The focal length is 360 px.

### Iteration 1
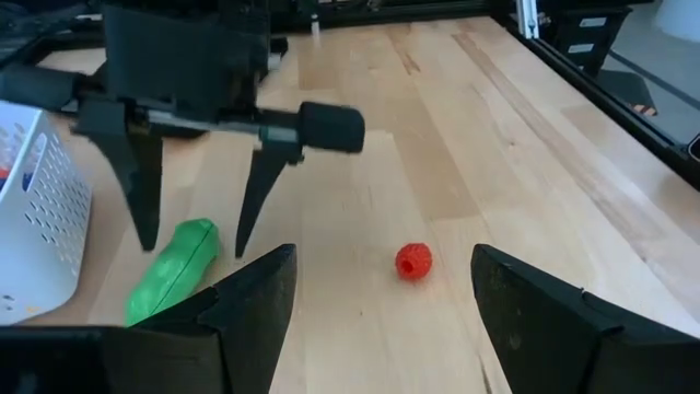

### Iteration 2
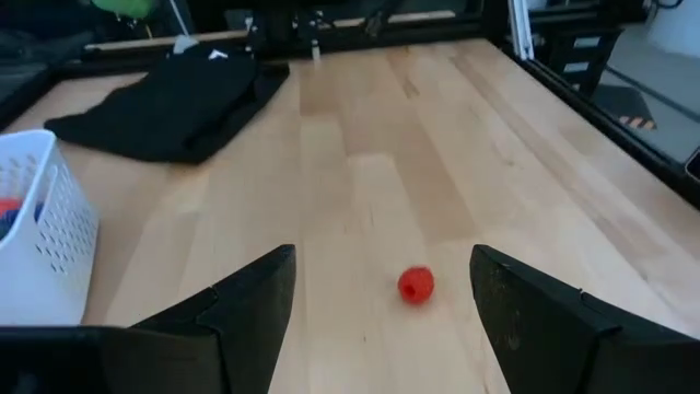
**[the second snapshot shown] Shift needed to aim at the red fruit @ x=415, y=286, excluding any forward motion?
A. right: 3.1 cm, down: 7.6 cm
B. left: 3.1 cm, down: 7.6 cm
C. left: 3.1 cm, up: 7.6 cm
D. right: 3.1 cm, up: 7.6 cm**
A. right: 3.1 cm, down: 7.6 cm

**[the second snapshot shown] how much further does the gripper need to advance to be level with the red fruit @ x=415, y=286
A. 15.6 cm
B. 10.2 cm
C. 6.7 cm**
B. 10.2 cm

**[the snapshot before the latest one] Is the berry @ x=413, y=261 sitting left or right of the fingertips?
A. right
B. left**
A. right

